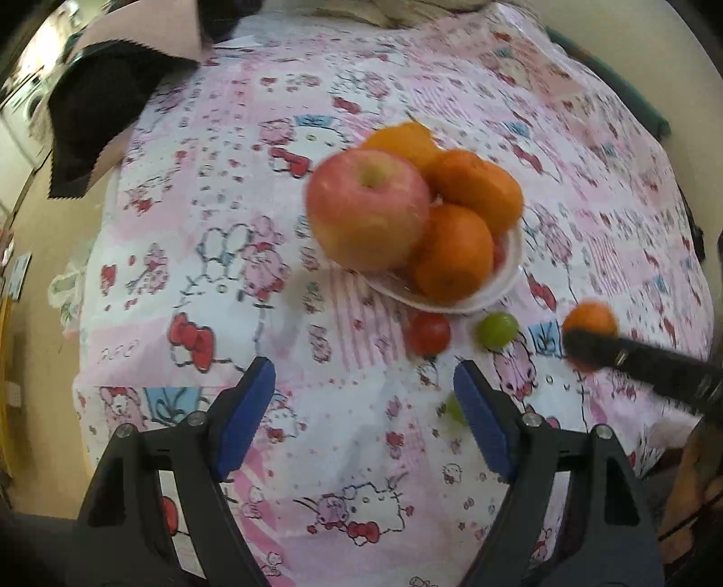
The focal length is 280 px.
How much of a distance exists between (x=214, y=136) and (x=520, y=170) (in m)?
0.41

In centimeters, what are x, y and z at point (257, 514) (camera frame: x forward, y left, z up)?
(13.5, 7.3, -15.7)

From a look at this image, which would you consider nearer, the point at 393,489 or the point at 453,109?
the point at 393,489

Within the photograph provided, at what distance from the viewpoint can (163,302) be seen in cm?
18.9

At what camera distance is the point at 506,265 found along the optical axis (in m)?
0.24

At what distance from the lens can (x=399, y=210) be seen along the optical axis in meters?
0.15

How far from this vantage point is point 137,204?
224 millimetres

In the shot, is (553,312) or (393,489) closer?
(393,489)

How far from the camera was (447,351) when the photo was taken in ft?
0.71

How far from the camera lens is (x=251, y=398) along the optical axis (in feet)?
0.29

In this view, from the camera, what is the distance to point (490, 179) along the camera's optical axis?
0.697ft

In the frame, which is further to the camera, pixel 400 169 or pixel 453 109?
pixel 453 109

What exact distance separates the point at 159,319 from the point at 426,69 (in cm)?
58.7

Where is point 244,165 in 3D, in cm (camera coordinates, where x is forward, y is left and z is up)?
(25.7, 12.7, 13.2)

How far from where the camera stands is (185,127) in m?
0.27

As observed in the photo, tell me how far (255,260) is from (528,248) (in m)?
0.28

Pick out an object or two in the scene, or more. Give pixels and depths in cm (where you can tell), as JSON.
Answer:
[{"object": "pink cartoon-cat sheet", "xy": [280, 434], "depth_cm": 16.6}, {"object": "red tomato", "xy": [429, 333], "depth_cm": 19.8}, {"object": "black-and-pink cloth", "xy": [104, 113]}, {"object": "green fruit", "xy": [497, 331], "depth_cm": 20.4}]

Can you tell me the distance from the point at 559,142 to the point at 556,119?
13.6 centimetres
